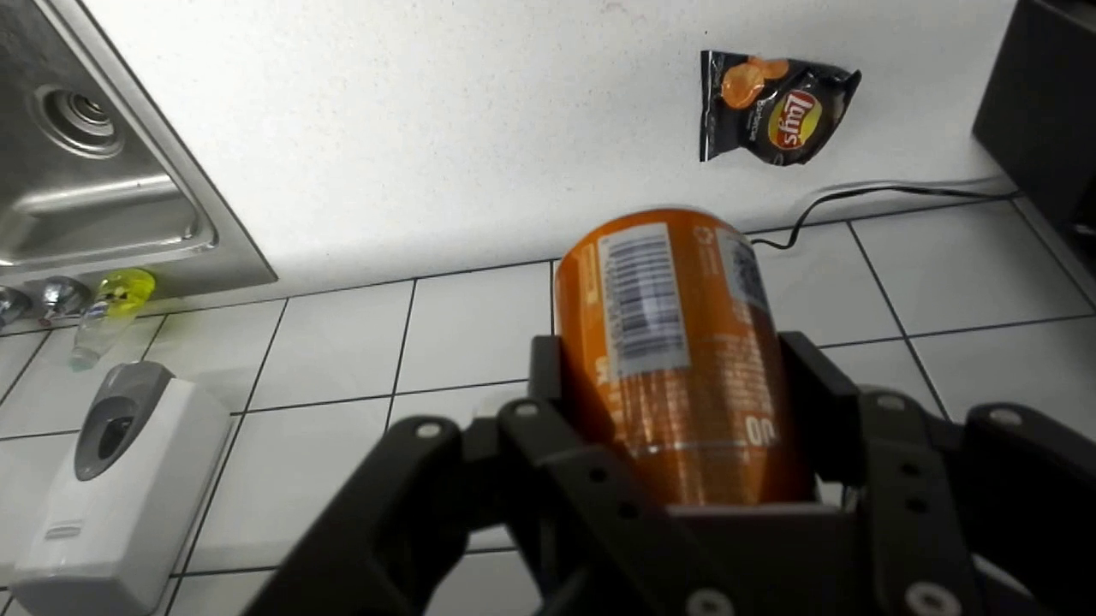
Prompt: Would the chip packet go between two walls 14 inches apart?
Options: No | Yes
Response: Yes

Prompt: Jaw opening for the black-and-white striped barcode @ column 640, row 300?
Options: 1.1 inches | 0.7 inches
Response: 0.7 inches

Prompt: Nearer to camera: the orange cylindrical metal can, or the chip packet?
Options: the chip packet | the orange cylindrical metal can
Response: the orange cylindrical metal can

Prompt: Which is nearest the camera out of the drain @ column 78, row 127 and the black-and-white striped barcode @ column 640, row 300?
Options: the black-and-white striped barcode | the drain
Response: the black-and-white striped barcode

